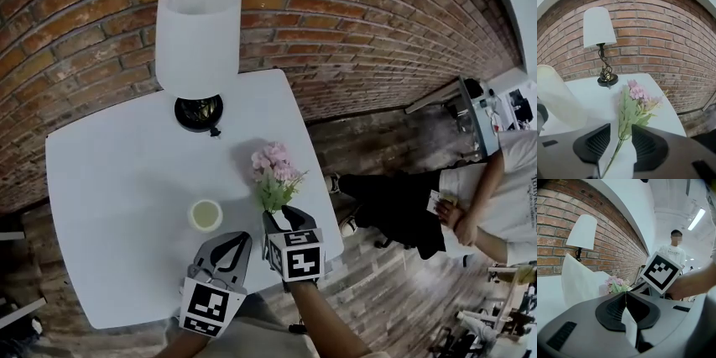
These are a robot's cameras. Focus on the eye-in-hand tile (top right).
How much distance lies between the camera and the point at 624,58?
39.3cm

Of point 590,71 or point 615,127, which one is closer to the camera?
point 615,127

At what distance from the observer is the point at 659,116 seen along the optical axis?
187 millimetres

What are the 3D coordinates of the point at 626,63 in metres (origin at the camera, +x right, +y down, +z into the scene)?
(0.001, -0.175, 0.415)

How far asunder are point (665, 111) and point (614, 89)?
24.3cm

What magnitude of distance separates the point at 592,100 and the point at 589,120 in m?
0.094

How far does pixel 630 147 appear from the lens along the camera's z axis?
118 mm

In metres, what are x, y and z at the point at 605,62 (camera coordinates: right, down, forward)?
(-0.109, -0.144, 0.309)

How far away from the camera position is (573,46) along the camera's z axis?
0.991ft

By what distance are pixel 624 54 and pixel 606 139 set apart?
16.82 inches

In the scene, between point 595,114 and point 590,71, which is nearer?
point 595,114

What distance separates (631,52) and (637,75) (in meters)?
0.157

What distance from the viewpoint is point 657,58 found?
0.392m

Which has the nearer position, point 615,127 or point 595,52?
point 615,127

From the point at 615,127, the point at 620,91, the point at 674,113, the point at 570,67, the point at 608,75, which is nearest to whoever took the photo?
the point at 615,127

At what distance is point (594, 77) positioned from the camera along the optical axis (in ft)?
1.495

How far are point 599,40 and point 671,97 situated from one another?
2.563ft

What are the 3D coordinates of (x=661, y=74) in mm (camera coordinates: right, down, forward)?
(282, -121, 463)

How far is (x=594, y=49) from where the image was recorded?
343 mm

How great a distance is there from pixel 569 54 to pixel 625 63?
0.423 metres

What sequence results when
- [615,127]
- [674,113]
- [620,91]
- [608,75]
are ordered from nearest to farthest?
1. [615,127]
2. [674,113]
3. [620,91]
4. [608,75]

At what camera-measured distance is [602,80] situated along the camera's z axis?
350 millimetres

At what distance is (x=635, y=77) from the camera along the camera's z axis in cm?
40.8
